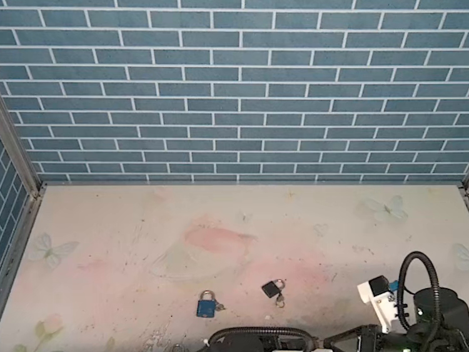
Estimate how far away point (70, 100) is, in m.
1.071
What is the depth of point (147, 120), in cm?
111.6
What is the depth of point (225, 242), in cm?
111.7
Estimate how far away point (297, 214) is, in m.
1.174
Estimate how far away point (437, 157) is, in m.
1.215
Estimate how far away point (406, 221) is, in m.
1.166
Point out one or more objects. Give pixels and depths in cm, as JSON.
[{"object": "blue padlock", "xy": [206, 306], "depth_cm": 99.2}, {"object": "black padlock", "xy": [271, 289], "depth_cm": 102.3}]
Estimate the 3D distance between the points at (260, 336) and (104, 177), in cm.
73.5
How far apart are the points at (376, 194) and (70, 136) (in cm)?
80.4
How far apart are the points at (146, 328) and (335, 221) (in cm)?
53.5
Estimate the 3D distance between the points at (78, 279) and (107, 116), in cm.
39.3
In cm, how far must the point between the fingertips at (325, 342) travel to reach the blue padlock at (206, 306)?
31.3
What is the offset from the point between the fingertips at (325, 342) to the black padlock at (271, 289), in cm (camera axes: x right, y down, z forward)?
-6.9, -5.3, 25.9
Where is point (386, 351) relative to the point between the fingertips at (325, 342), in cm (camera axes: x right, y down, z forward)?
7.4, -0.9, -8.2
